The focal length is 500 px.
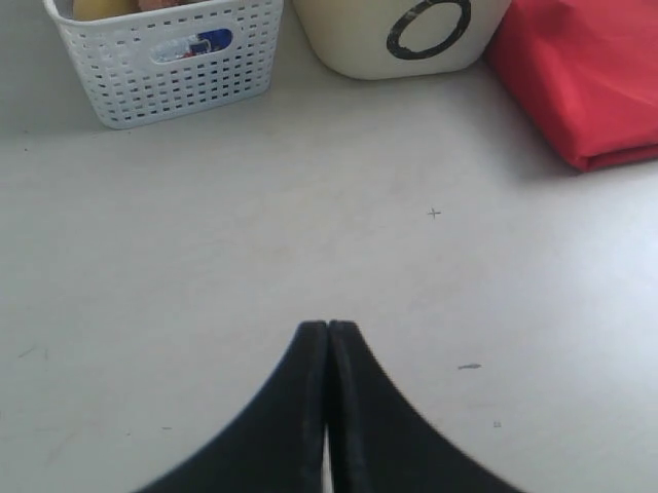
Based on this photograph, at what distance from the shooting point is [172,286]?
0.949 ft

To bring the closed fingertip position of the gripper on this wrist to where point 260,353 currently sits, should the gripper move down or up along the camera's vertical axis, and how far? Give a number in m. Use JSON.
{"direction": "down", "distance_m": 0.039}

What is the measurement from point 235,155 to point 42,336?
0.159m

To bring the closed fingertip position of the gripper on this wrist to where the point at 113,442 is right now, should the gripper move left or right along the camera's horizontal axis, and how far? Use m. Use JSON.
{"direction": "left", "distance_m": 0.103}

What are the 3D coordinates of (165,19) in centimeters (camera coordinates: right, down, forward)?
(-9.3, -11.7, 29.2)

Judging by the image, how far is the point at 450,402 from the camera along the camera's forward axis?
0.903ft

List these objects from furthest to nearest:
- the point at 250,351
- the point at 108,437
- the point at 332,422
the point at 250,351 → the point at 108,437 → the point at 332,422

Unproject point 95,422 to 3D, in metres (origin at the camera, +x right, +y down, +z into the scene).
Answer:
(-0.111, 0.096, 0.246)

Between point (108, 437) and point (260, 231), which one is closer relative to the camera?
point (108, 437)

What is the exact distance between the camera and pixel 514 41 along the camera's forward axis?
408 millimetres

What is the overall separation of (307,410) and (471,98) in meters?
0.383

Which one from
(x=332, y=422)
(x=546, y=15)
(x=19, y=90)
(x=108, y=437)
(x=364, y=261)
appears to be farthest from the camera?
(x=546, y=15)

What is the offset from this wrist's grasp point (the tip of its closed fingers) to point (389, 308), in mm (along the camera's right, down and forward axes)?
(35, 19, 181)

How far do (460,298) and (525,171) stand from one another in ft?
0.420

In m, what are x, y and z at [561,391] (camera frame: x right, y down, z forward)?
(0.132, 0.094, 0.287)

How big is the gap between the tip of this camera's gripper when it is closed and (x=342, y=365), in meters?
0.026

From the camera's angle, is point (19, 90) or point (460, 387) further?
point (19, 90)

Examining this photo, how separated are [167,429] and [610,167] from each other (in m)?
0.359

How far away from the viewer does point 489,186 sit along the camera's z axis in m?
0.366

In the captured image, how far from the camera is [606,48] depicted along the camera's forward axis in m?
0.440

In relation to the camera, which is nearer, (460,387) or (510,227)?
(460,387)

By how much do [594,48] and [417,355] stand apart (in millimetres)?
323

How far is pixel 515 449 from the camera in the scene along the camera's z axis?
26.6 centimetres

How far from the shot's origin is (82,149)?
333 millimetres

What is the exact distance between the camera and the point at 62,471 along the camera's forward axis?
232 mm

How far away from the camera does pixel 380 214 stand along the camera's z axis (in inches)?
13.32

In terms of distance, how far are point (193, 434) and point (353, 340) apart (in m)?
0.178
